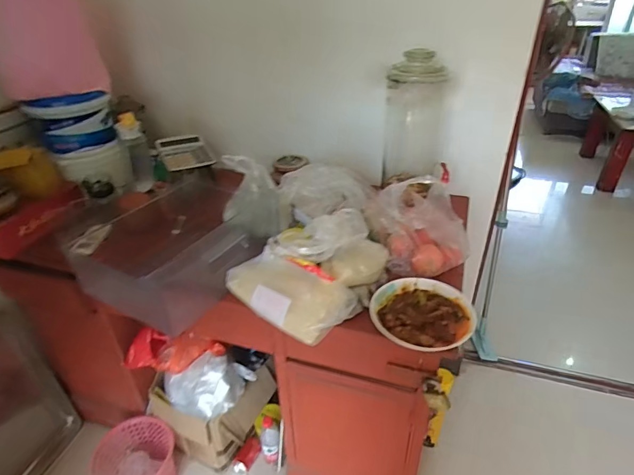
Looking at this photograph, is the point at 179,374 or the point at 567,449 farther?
the point at 567,449

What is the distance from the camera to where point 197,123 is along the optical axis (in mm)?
1841

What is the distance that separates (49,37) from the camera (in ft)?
4.606

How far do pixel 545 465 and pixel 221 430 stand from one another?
1.215m

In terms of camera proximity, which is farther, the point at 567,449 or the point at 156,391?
the point at 567,449

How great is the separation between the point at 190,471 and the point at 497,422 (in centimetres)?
118.1

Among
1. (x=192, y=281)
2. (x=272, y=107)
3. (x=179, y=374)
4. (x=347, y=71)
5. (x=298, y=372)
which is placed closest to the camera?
(x=192, y=281)

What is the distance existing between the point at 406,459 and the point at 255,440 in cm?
63.8

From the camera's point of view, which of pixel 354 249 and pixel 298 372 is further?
pixel 298 372

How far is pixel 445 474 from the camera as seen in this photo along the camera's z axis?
156.3cm

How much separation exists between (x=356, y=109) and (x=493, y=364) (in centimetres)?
125.4

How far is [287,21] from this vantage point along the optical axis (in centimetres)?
154.8

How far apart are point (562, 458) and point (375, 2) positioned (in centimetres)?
177.3

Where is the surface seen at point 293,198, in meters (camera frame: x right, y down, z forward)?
(-0.064, -0.106, 1.113)

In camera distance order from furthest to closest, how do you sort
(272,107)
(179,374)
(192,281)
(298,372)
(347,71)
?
(272,107), (347,71), (179,374), (298,372), (192,281)

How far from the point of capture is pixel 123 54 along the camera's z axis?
5.567ft

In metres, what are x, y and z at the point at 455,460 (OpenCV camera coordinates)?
(0.534, 0.861, 1.587)

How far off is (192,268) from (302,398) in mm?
505

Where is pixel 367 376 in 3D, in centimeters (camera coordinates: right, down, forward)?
(11.5, 31.6, 93.6)

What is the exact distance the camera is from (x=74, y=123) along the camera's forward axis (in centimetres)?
135.2

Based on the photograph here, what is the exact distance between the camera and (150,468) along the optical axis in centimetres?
134.9

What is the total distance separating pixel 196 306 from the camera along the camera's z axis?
87.0 centimetres

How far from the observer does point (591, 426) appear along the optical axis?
63.44 inches
